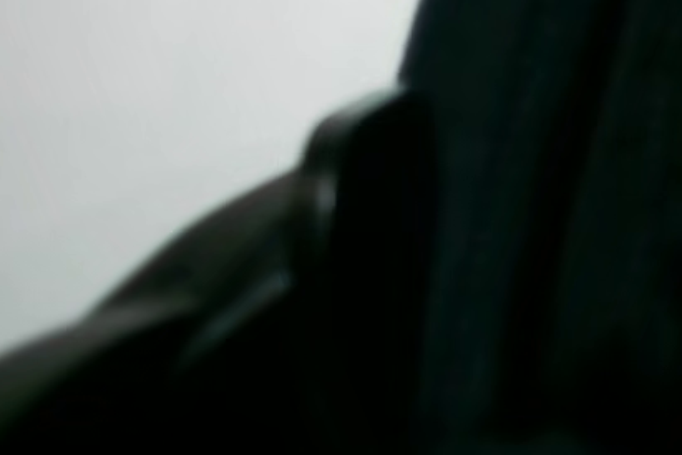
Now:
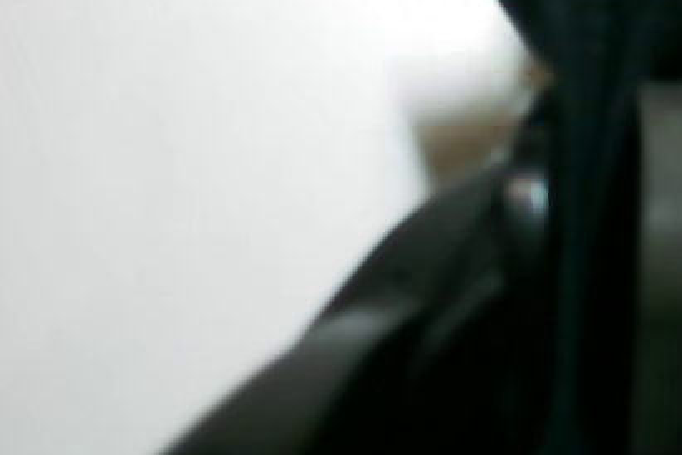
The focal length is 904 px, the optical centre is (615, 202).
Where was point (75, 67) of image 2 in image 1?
out of view
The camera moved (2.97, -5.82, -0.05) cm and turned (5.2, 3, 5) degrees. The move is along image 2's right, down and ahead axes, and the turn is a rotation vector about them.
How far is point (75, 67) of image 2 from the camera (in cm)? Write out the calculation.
Same point in image 1: out of view, so can't triangulate
Depth by eye ≈ 14.0 cm
